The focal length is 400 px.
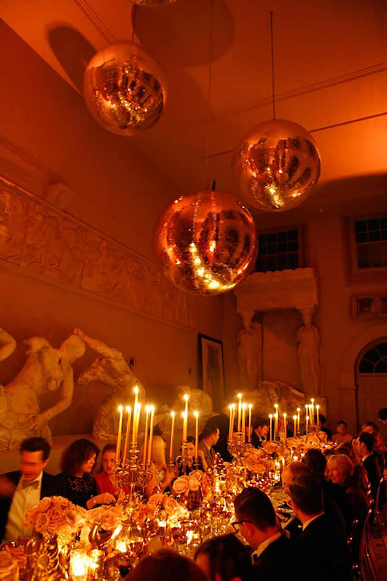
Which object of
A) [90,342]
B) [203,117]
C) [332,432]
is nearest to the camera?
[90,342]

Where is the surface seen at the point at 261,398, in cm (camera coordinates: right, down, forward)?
(174, 274, 1020)

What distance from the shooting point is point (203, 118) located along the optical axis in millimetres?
7699

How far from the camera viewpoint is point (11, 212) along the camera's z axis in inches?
208

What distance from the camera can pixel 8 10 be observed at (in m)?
5.39

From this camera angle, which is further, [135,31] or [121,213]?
[121,213]

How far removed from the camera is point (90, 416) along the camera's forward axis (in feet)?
21.1

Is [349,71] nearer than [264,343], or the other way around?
[349,71]

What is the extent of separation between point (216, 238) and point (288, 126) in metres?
1.24

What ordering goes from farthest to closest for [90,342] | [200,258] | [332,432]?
[332,432] → [90,342] → [200,258]

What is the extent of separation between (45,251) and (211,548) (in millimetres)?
5017

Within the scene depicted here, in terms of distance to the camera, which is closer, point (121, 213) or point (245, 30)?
point (245, 30)

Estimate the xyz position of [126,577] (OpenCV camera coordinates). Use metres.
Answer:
(-0.17, 0.74, 1.03)

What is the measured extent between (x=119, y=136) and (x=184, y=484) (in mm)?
6917

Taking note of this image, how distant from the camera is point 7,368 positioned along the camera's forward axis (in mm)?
5125

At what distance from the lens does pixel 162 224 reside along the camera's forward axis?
2.50m

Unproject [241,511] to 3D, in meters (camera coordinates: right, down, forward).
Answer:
(0.27, 1.25, 2.26)

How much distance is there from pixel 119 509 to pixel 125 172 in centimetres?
696

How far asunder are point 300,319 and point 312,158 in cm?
877

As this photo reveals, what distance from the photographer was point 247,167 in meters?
3.02

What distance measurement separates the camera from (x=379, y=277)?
1059 centimetres

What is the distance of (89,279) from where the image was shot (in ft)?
21.6

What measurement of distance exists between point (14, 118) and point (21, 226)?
151 cm
